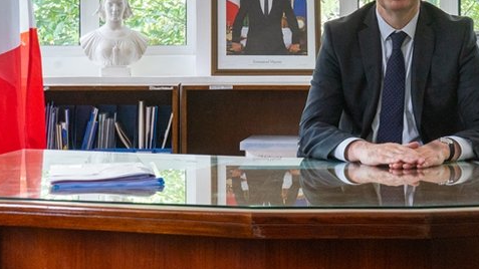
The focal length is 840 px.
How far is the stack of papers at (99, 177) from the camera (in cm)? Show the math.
Edges: (48, 179), (163, 179)
True span ≈ 22.6 cm
Span in the image = 163 − 48 = 115 px
Distance = focal length × true span ÷ span in the image = 840 × 22.6 ÷ 115 = 165.1 cm
